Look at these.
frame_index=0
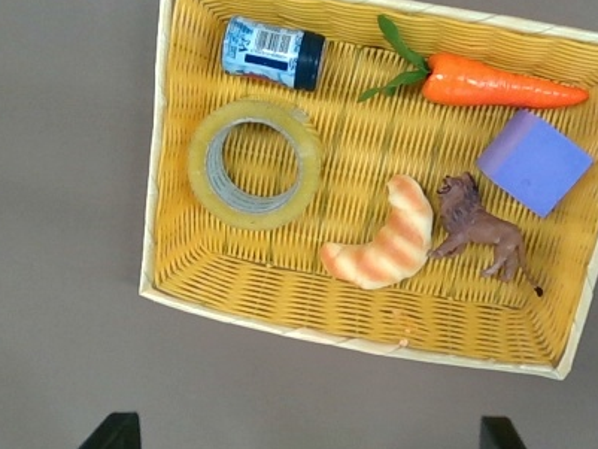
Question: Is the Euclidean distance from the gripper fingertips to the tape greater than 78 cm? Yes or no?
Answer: No.

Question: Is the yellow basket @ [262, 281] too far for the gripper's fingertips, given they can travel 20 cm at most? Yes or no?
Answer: Yes.

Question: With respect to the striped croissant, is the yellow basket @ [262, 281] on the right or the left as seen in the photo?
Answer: Left.

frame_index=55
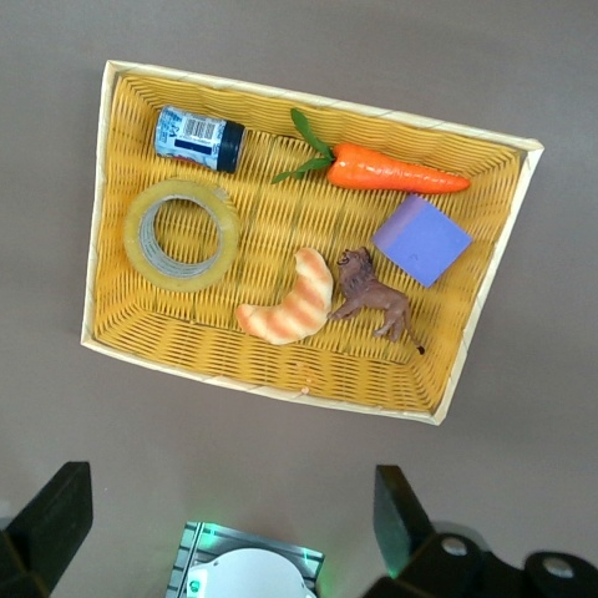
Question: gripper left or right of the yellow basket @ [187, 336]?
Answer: Right.

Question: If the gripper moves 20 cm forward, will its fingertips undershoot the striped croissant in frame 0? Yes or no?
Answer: Yes.

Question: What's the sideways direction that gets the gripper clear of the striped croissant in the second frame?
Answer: Left.

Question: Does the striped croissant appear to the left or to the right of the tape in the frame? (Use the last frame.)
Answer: Right.

